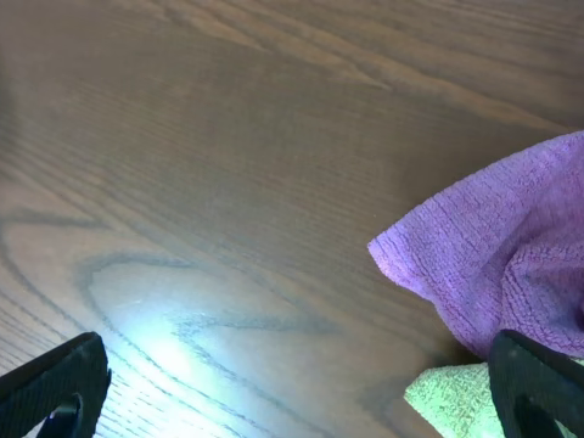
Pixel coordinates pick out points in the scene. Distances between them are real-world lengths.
[request] Measure the spot at pixel (117, 38) to the spot at pixel (479, 49), straight line.
[reply] Around 30.1 centimeters, point to point.
[request] I want the one farther from the camera, the spot at pixel (324, 287) or the spot at pixel (51, 20).
[reply] The spot at pixel (51, 20) is more distant.
[request] How far is the spot at pixel (51, 20) from the spot at pixel (324, 287)?
[reply] Just about 34.6 centimeters.
